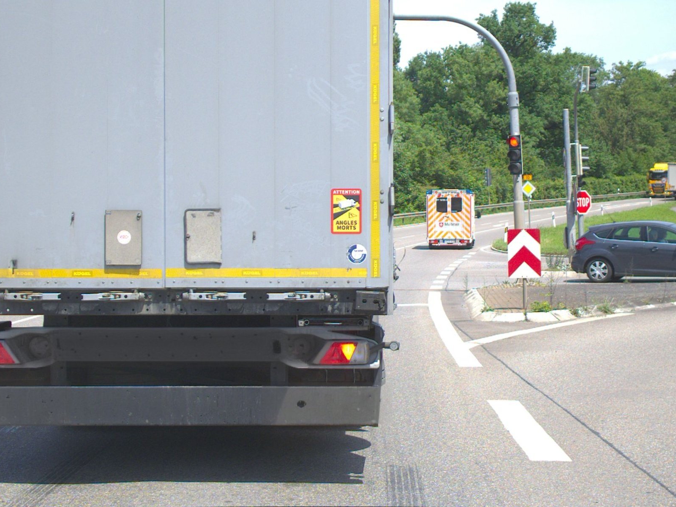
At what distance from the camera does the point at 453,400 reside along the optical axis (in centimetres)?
1243

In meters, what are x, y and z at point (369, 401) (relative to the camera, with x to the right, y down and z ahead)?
(0.18, 0.83, 8.21)

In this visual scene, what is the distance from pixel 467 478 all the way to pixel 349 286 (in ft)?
4.85

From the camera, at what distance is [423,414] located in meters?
11.6

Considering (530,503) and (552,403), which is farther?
(552,403)

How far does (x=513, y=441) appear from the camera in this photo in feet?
33.1

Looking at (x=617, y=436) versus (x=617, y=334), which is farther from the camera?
(x=617, y=334)

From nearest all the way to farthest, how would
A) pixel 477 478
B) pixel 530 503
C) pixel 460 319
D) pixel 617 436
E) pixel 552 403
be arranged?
pixel 530 503
pixel 477 478
pixel 617 436
pixel 552 403
pixel 460 319

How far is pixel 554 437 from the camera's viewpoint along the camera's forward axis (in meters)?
10.3

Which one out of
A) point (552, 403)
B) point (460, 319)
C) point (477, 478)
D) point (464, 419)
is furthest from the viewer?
point (460, 319)

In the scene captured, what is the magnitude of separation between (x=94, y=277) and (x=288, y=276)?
1.08 m

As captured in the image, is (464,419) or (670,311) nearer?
(464,419)

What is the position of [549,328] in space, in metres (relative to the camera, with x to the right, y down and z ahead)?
(2.97, 1.05, 20.40)

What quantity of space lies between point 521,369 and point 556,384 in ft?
4.60

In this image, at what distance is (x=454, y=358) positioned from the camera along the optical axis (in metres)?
16.2

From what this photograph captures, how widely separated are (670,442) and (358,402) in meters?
2.97

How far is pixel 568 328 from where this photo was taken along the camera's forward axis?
66.9ft

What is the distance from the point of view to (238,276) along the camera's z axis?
7.97m

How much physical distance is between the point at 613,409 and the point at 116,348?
5083 mm

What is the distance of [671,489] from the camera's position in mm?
8338

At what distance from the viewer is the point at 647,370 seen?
48.8 feet

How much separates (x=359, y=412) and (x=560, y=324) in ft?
45.2

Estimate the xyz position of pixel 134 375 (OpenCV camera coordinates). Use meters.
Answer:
(-1.24, 0.74, 8.79)
